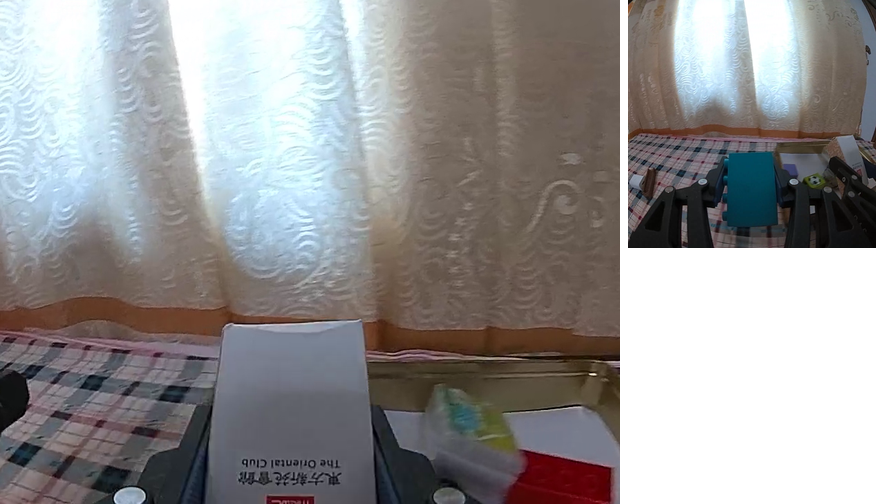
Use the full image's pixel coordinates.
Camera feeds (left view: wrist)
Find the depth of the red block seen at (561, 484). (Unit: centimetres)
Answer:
approximately 17.9 cm
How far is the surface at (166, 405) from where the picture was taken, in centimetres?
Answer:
approximately 30.9 cm
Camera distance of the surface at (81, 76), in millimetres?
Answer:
approximately 374 mm
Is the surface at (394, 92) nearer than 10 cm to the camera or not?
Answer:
no
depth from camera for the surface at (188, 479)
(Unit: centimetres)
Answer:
approximately 7.7 cm
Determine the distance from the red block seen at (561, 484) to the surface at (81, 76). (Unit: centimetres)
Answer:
approximately 52.8 cm
